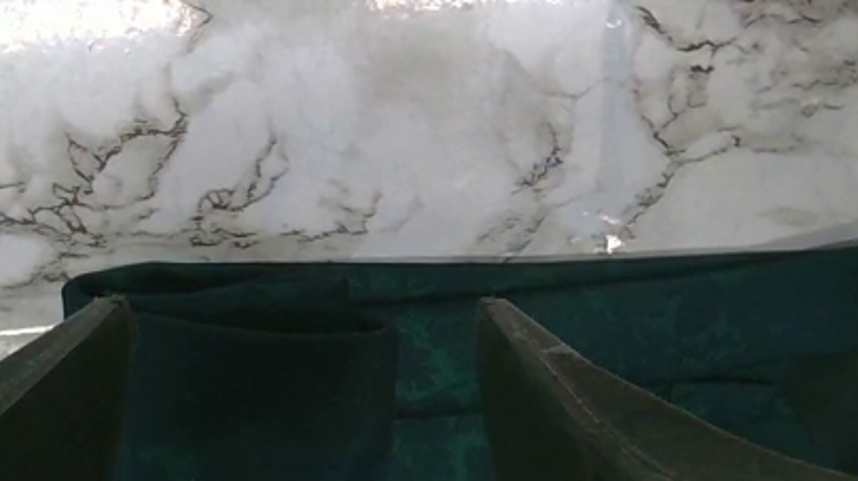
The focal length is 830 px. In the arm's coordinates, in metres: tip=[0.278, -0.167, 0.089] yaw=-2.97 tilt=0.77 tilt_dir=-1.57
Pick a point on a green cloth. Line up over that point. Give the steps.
Green cloth: at (301, 397)
Spot straight below the gripper: (264, 252)
Gap right in the picture ≈ 0.005 m
Gap up in the picture ≈ -0.025 m
Picture right, in the arm's axes = (cos(yaw), sin(yaw)) = (cos(-2.97), sin(-2.97)) = (-0.985, -0.171)
Picture up, in the arm's axes = (-sin(yaw), cos(yaw)) = (0.171, -0.985)
Move = gap right × picture right + gap up × picture up = 0.005 × (-0.985, -0.171) + (-0.025) × (0.171, -0.985) = (-0.009, 0.024) m
Goal = tip + move = (0.278, -0.167) + (-0.009, 0.024) = (0.269, -0.143) m
Length of the move = √((-0.009)² + 0.024²) = 0.026 m
Lined up before the move (within 0.02 m)? 0.026 ≥ 0.02, so no
